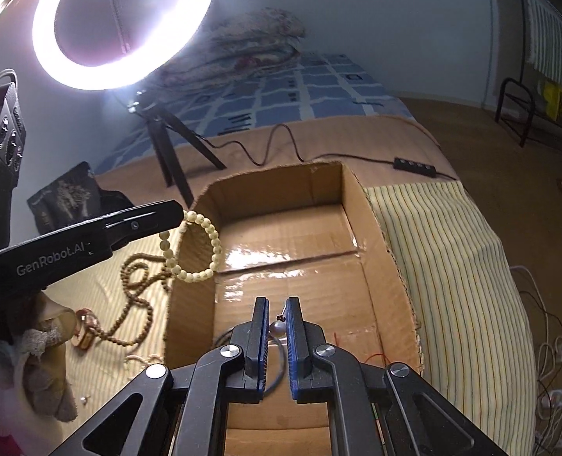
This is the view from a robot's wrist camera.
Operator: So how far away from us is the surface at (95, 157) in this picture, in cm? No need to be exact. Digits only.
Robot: 66
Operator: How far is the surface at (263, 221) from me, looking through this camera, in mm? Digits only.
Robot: 290
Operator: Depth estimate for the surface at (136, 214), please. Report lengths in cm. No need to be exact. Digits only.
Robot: 12
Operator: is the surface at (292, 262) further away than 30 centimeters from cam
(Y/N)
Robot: N
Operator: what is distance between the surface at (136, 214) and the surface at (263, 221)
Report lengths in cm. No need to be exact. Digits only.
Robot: 18
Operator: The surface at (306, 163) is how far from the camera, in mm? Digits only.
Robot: 257
